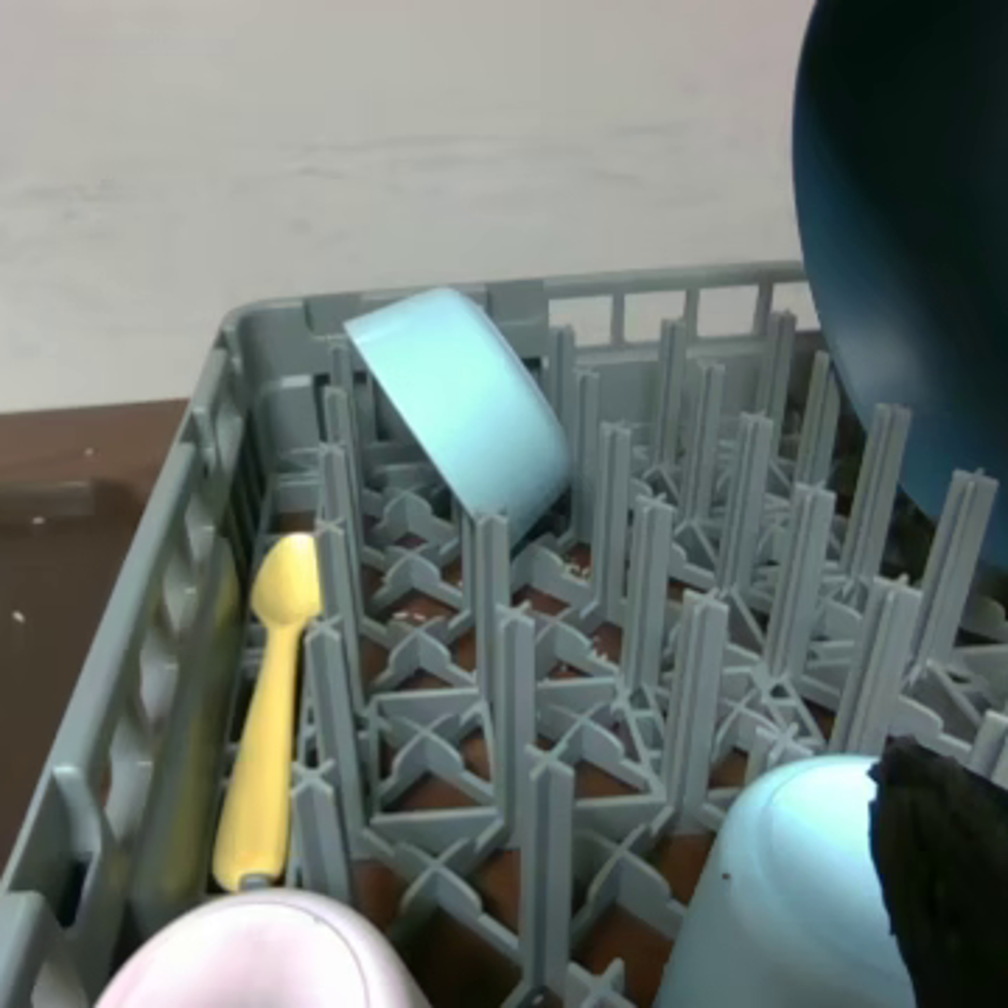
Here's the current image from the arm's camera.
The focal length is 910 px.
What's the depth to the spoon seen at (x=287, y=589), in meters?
Roughly 0.367 m from the viewpoint.
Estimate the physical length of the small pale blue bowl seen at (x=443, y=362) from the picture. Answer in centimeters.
Estimated 10.4 cm.
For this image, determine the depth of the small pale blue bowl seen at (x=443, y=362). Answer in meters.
Roughly 0.349 m from the viewpoint.
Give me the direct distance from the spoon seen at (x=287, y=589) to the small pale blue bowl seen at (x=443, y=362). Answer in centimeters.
I'd say 11.0 cm.
